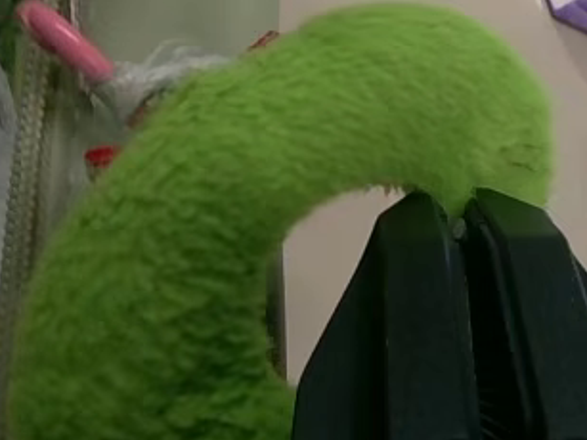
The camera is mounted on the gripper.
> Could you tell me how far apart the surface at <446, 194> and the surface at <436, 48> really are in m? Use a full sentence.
The surface at <446, 194> and the surface at <436, 48> sit about 0.02 meters from each other.
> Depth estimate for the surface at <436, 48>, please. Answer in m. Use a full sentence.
The surface at <436, 48> lies at roughly 0.09 meters from the camera.
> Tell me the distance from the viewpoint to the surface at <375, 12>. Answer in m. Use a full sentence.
From where the picture was taken, the surface at <375, 12> is about 0.10 meters away.
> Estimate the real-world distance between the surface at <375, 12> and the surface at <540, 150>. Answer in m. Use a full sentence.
The Euclidean distance from the surface at <375, 12> to the surface at <540, 150> measures 0.03 meters.
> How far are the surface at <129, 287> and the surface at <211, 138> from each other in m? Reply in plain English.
Straight-line distance, the surface at <129, 287> to the surface at <211, 138>: 0.02 meters.
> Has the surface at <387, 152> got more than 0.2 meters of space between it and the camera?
no
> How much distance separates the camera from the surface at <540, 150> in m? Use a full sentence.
The surface at <540, 150> is at a depth of 0.10 meters.
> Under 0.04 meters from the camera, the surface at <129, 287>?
no
